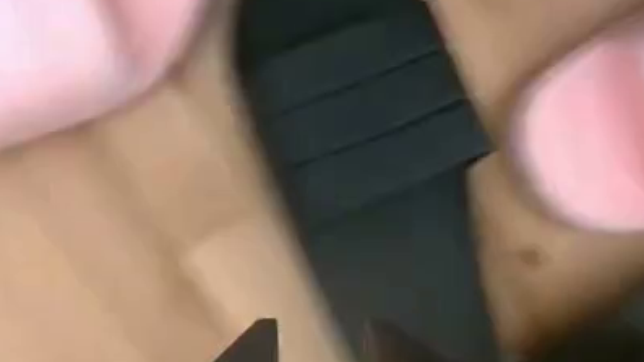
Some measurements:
the black slide at (372, 161) relative to the jaws, all three axes please
(in meters) right by 0.034 meters, then up by 0.006 meters, then forward by 0.149 meters
